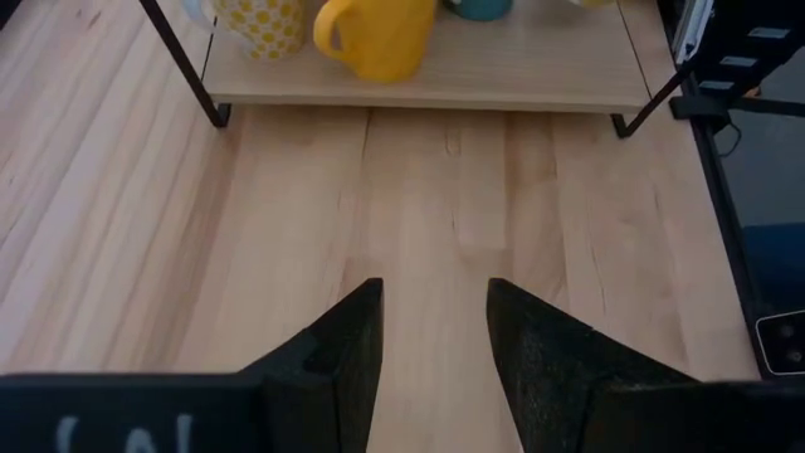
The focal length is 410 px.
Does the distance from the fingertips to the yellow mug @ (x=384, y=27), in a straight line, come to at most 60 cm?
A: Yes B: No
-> A
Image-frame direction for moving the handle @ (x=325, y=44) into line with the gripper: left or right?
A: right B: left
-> A
